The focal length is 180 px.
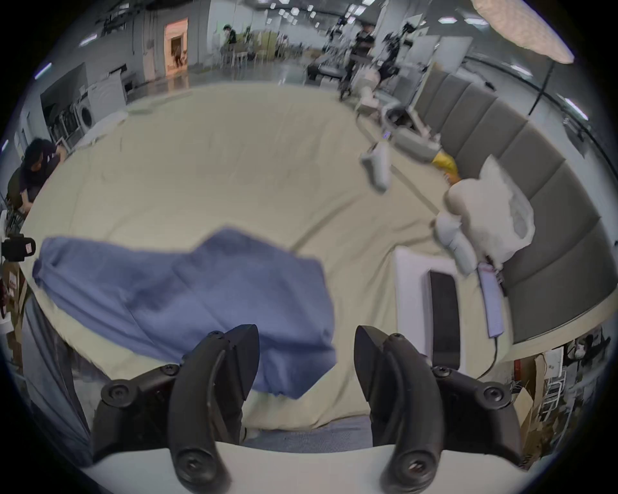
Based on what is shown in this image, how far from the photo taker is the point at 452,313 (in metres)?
0.212

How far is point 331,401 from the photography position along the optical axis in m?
0.148

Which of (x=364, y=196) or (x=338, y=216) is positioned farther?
(x=364, y=196)

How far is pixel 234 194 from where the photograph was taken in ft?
0.829

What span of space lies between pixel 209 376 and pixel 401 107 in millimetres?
779

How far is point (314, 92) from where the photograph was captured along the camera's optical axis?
2.045 feet

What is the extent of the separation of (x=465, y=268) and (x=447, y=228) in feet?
0.281

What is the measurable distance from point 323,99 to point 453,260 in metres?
0.710

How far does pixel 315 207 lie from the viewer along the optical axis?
10.54 inches

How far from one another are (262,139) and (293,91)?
479mm

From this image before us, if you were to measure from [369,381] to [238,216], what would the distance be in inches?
9.22

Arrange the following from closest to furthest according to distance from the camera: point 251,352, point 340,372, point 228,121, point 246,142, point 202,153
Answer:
point 251,352 < point 340,372 < point 202,153 < point 246,142 < point 228,121

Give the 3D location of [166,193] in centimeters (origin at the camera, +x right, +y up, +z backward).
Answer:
(-23.2, 8.8, -23.1)

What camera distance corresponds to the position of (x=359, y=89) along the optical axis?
53.5 cm

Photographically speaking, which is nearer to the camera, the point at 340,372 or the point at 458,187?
the point at 340,372

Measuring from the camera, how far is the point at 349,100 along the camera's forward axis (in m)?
0.630

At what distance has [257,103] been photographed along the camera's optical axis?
450mm

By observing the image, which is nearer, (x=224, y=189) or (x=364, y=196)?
(x=224, y=189)

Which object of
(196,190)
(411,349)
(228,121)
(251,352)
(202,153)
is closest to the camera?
(411,349)

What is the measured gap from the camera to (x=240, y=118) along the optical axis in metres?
0.378

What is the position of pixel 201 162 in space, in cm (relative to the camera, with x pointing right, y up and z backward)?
(-19.9, 15.6, -27.6)

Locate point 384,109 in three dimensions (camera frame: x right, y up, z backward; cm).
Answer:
(26.3, 48.5, -48.7)

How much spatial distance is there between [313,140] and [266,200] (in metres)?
0.218
